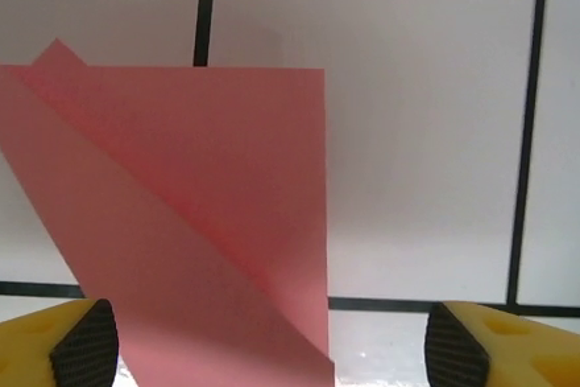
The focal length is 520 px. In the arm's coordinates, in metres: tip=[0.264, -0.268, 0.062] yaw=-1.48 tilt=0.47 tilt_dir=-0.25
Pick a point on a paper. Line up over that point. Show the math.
Paper: at (174, 182)
Where the gripper would land: (240, 256)
Gap right in the image ≈ -0.018 m
Gap up in the image ≈ 0.020 m
Image right, in the arm's axes = (cos(yaw), sin(yaw)) = (cos(-1.48), sin(-1.48)) = (0.091, -0.996)
Image up, in the arm's axes = (-sin(yaw), cos(yaw)) = (0.996, 0.091)
Move = gap right × image right + gap up × image up = -0.018 × (0.091, -0.996) + 0.020 × (0.996, 0.091) = (0.018, 0.020) m
Target = tip + move = (0.264, -0.268) + (0.018, 0.020) = (0.282, -0.248) m
Distance to move = √(0.018² + 0.020²) = 0.027 m
Lined up before the move (within 0.02 m)? 0.027 ≥ 0.02, so no
